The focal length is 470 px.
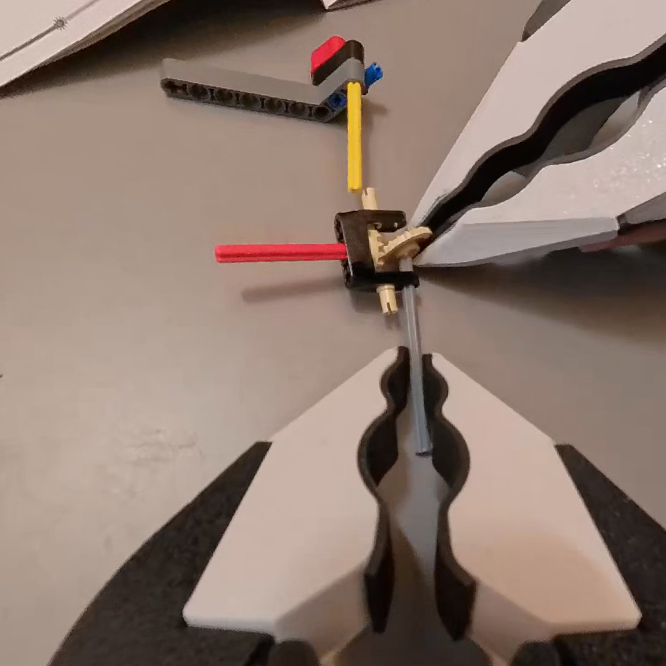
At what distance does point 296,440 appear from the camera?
0.321 ft

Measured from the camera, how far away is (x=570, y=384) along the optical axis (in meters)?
0.156

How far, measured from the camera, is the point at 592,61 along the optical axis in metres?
0.128

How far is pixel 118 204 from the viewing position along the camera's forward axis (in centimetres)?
16.6

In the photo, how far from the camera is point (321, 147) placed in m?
0.183

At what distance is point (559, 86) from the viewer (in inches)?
5.18

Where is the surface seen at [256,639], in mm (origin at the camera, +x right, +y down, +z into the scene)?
(-10, 41, 59)

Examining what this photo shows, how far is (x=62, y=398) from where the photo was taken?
14.2 cm

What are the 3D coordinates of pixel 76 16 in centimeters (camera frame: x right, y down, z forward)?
(-7.3, -9.2, 17.5)

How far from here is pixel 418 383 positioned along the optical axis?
14.5 cm

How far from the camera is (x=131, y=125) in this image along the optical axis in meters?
0.178

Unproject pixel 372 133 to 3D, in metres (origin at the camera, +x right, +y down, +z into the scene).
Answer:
(0.017, -0.072, 0.188)
